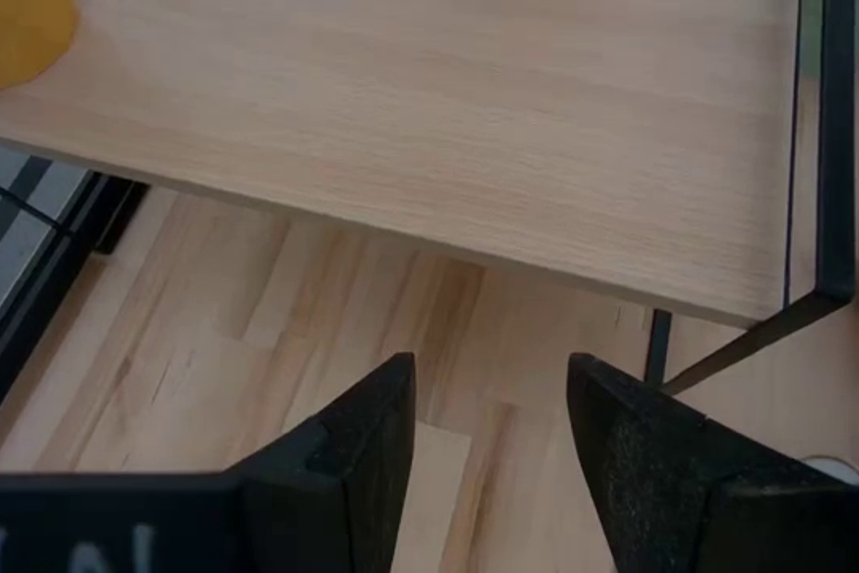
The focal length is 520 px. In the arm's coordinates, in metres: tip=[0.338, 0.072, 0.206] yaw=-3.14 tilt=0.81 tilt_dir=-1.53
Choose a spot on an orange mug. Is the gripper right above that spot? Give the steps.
Orange mug: pixel (7, 37)
Spot straight below the gripper: (486, 487)
Error right in the image ≈ -0.203 m
Error up in the image ≈ 0.162 m
Image right, in the arm's axes = (cos(yaw), sin(yaw)) = (cos(-3.14), sin(-3.14)) = (-1.000, -0.002)
Image up, in the arm's axes = (-sin(yaw), cos(yaw)) = (0.002, -1.000)
Move = error right × image right + error up × image up = -0.203 × (-1.000, -0.002) + 0.162 × (0.002, -1.000) = (0.203, -0.162) m
Goal = tip + move = (0.338, 0.072) + (0.203, -0.162) = (0.541, -0.090) m
Distance to move = √(0.203² + (-0.162)²) = 0.260 m
Lined up (within 0.02 m)? 0.260 ≥ 0.02, so no
